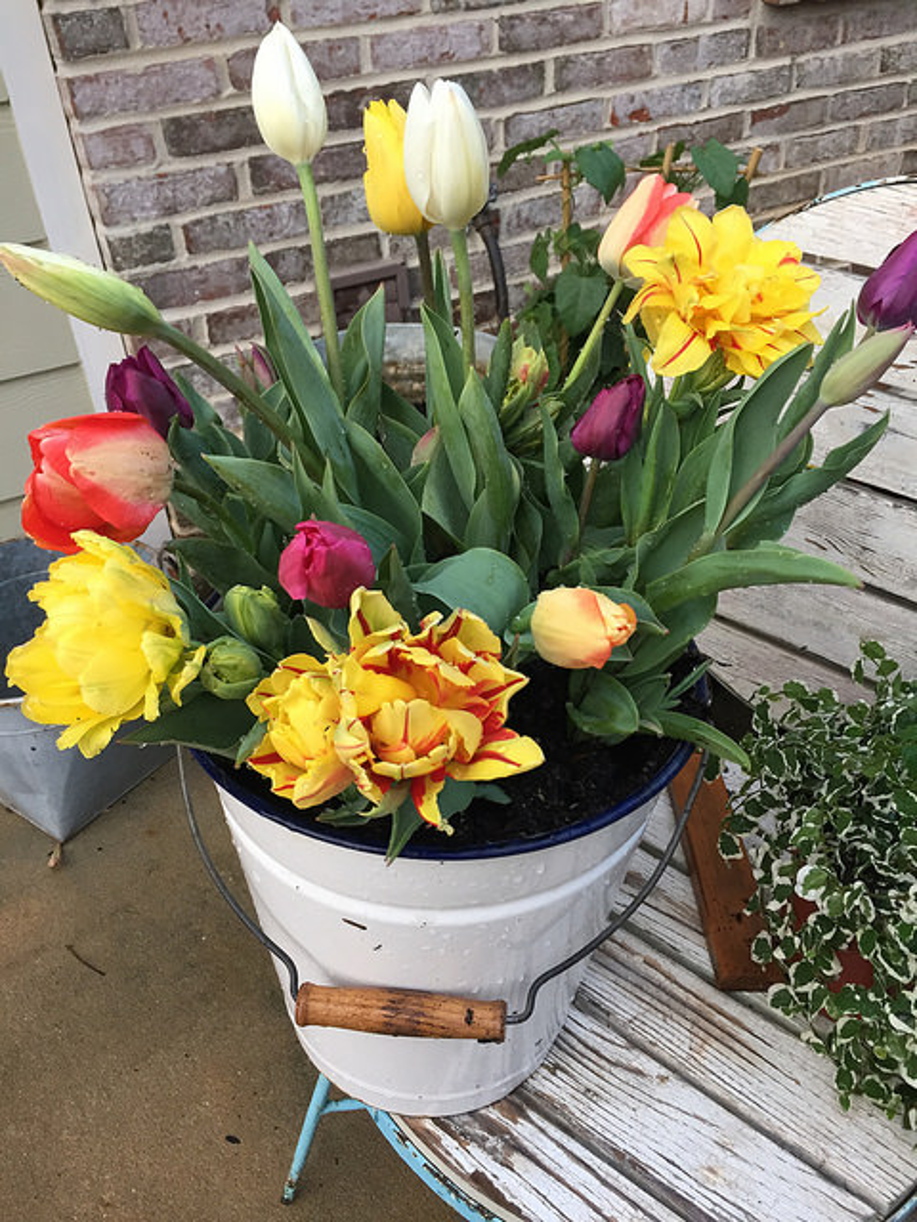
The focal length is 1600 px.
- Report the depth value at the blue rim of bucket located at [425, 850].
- 937 mm
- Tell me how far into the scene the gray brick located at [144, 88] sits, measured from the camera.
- 1882 mm
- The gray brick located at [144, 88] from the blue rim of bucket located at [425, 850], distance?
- 1260 mm
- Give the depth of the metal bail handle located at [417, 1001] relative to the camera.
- 1037 mm
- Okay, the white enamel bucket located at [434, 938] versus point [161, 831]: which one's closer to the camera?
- the white enamel bucket located at [434, 938]
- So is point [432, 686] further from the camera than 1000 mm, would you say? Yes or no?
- no
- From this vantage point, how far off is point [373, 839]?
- 946 mm
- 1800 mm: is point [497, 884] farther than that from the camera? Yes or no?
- no
